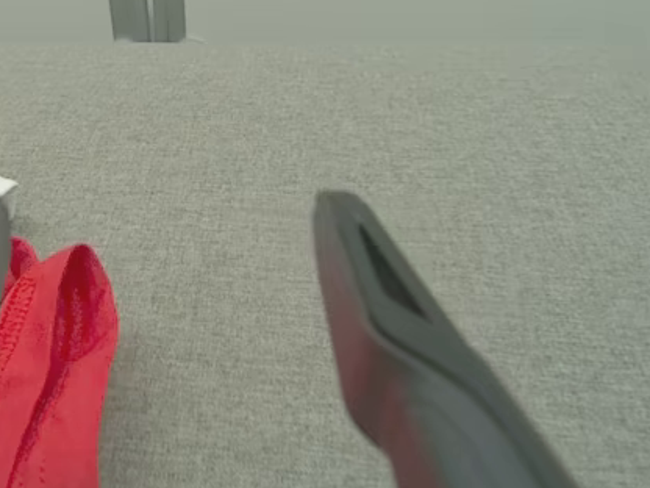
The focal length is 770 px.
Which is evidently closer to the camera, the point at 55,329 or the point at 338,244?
the point at 338,244

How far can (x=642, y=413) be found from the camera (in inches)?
9.60

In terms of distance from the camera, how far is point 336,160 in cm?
33.0

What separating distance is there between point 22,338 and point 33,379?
0.013m

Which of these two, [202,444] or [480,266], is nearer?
[202,444]

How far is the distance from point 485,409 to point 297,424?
0.498 feet

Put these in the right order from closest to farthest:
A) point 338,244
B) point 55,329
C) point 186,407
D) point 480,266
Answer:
point 338,244
point 55,329
point 186,407
point 480,266

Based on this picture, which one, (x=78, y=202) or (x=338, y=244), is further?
(x=78, y=202)

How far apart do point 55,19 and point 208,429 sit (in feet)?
1.998

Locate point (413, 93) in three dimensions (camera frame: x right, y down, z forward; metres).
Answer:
(0.042, -0.073, 0.388)

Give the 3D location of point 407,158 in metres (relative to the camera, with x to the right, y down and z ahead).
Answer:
(0.033, -0.035, 0.336)

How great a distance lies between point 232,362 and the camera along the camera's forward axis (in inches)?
9.50

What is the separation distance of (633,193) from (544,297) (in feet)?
0.252

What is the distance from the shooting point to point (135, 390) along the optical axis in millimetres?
231

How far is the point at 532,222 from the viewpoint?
1.001 ft

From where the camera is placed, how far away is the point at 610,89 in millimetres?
400

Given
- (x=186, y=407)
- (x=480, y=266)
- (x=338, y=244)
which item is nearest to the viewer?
(x=338, y=244)

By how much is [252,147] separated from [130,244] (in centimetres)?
8.1

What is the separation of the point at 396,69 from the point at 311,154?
104 mm

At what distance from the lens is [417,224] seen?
300 mm

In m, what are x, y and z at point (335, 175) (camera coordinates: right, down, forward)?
(0.004, -0.027, 0.321)

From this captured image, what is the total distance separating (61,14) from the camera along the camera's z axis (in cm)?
71.5

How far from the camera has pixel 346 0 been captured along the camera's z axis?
0.710 meters
